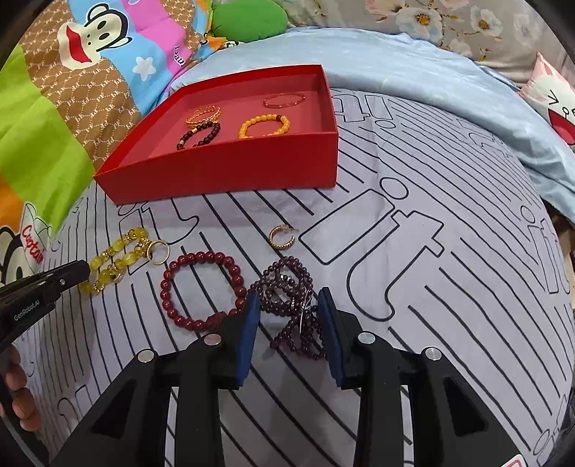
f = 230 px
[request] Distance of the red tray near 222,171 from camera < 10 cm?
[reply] No
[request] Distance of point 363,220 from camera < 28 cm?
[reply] Yes
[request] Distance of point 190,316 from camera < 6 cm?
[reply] No
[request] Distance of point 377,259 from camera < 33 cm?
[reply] Yes
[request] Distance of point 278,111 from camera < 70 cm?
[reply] Yes
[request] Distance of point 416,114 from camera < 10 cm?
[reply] No
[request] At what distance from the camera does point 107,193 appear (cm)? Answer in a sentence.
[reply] I'd estimate 18.5 cm.
